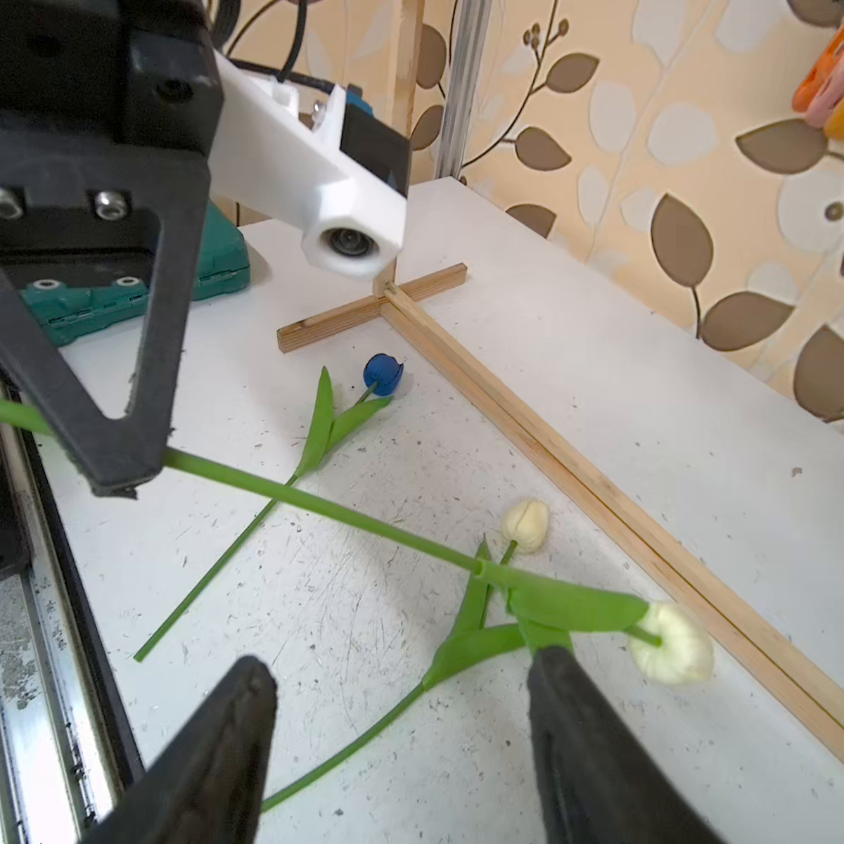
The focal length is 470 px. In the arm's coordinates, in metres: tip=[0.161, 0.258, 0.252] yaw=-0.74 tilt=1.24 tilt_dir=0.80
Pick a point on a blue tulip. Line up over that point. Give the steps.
Blue tulip: at (382, 370)
Spot straight below the gripper: (353, 826)
Gap right in the image ≈ 0.006 m
Gap up in the image ≈ 0.337 m
Image right, in the arm's axes = (cos(yaw), sin(yaw)) = (cos(-0.74), sin(-0.74)) = (0.738, -0.674)
Image up, in the arm's axes = (-sin(yaw), cos(yaw)) = (0.674, 0.738)
Move = gap right × image right + gap up × image up = 0.006 × (0.738, -0.674) + 0.337 × (0.674, 0.738) = (0.232, 0.245) m
Target = tip + move = (0.161, 0.258) + (0.232, 0.245) = (0.393, 0.503) m
Distance to move = √(0.232² + 0.245²) = 0.337 m
Lined up already (within 0.02 m)? 0.337 ≥ 0.02, so no
